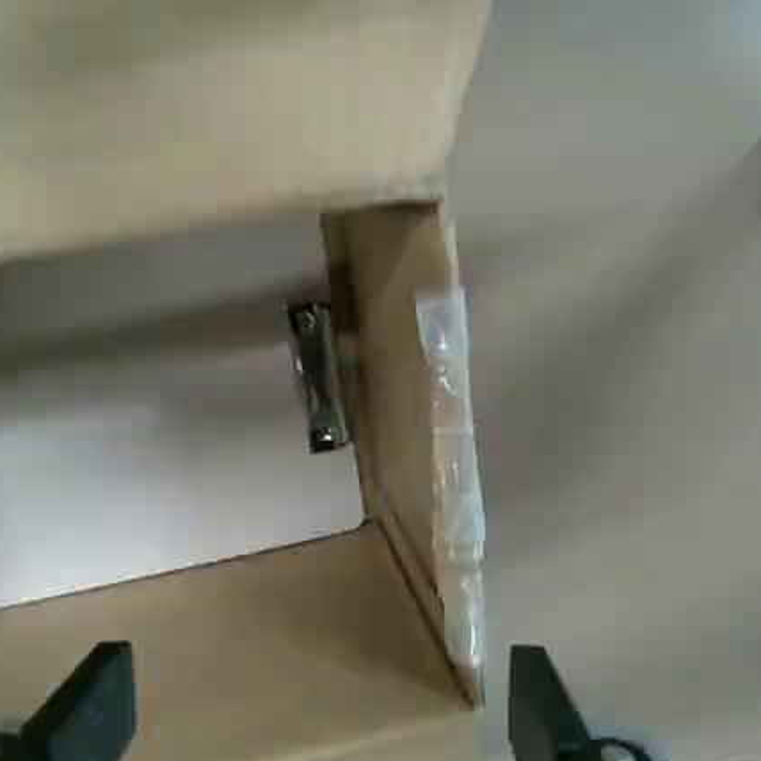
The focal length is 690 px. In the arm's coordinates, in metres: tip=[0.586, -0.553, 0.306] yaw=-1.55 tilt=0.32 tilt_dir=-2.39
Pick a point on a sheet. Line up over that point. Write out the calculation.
Sheet: pixel (93, 480)
Going straight down, the gripper lands at: (251, 349)
Error right in the picture ≈ -0.106 m
Error up in the picture ≈ -0.079 m
Picture right, in the arm's axes = (cos(yaw), sin(yaw)) = (cos(-1.55), sin(-1.55)) = (0.021, -1.000)
Picture up, in the arm's axes = (-sin(yaw), cos(yaw)) = (1.000, 0.021)
Move = error right * picture right + error up * picture up = -0.106 * (0.021, -1.000) + (-0.079) * (1.000, 0.021) = (-0.081, 0.104) m
New position = tip + move = (0.586, -0.553) + (-0.081, 0.104) = (0.505, -0.449) m
Distance to move = sqrt((-0.081)^2 + 0.104^2) = 0.132 m
Lined up already (within 0.02 m)? 0.132 >= 0.02, so no
